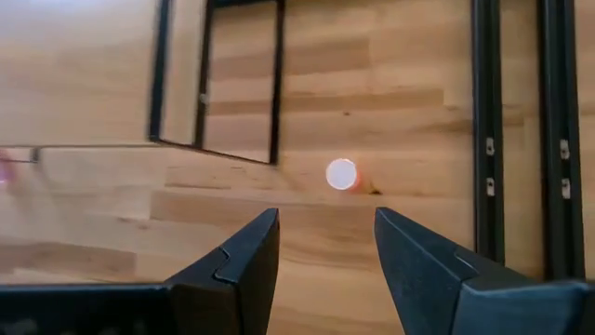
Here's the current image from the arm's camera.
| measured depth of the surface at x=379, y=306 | 12 inches |
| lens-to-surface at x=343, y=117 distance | 13 inches |
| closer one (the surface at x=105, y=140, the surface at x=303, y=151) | the surface at x=105, y=140 |
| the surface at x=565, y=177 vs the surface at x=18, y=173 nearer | the surface at x=565, y=177 |
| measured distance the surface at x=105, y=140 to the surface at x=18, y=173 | 15 inches |
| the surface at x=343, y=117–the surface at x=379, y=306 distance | 8 inches |
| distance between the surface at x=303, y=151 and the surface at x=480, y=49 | 8 inches |
